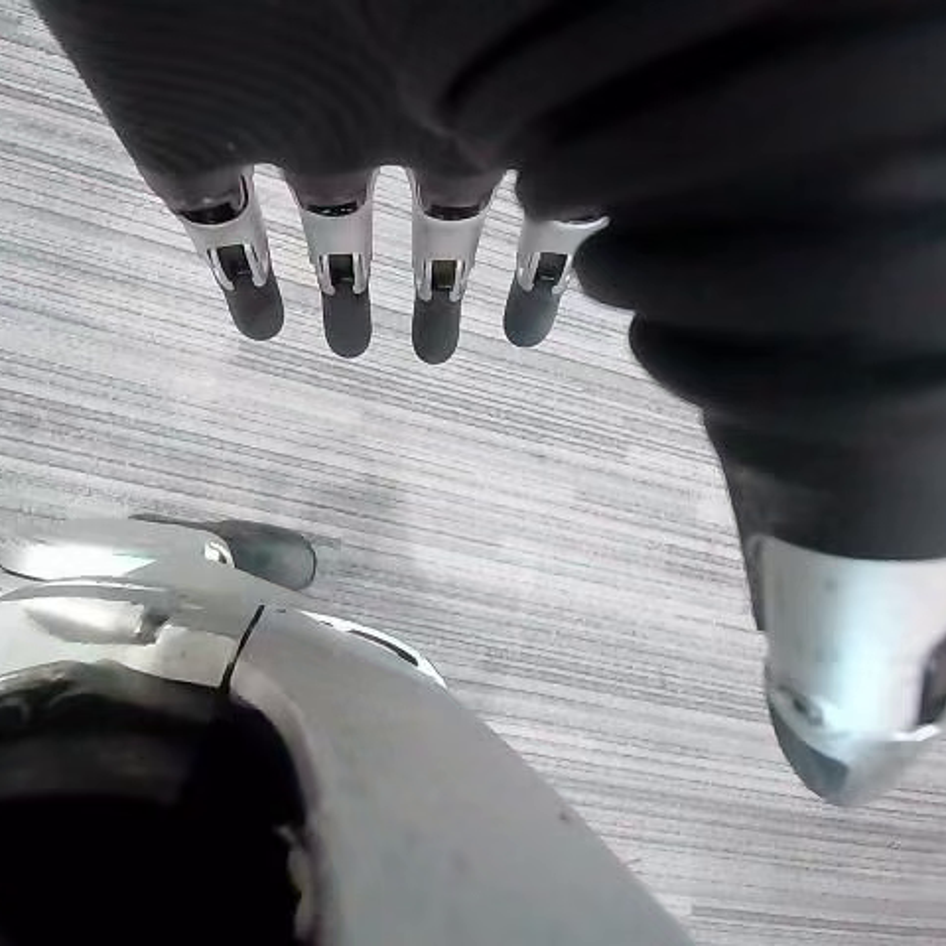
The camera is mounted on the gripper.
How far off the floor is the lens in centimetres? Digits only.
57.8
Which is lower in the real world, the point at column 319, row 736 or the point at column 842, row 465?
point at column 319, row 736
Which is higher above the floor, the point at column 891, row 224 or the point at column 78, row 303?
point at column 891, row 224
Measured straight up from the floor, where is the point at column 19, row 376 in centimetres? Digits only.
0.0
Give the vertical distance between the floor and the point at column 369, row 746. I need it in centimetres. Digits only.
45.4
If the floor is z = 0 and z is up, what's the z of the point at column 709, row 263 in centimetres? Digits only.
52.4
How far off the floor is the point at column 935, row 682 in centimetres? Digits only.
51.1
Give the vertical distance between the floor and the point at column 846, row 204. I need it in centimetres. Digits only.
53.5
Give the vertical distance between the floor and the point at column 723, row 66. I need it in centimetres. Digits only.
53.6
